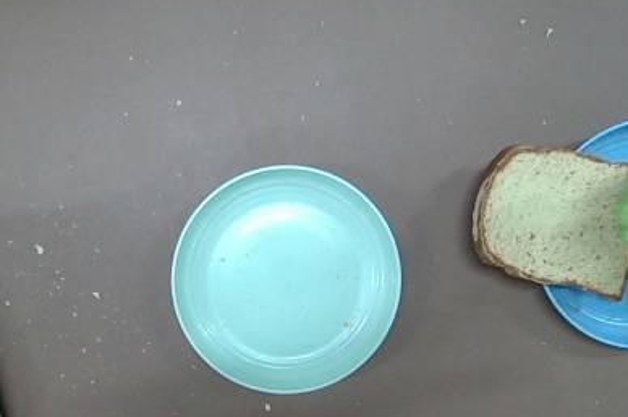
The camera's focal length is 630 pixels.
Depth estimate for the blue plate at <285, 264>, please. (Unit: centimeters)
Answer: around 55.8 cm
Not the length, the width: how wide is the blue plate at <285, 264> (centimeters)?
Answer: around 19.7 cm
The slice at <547, 202> — depth (centimeters)?
Answer: around 50.1 cm
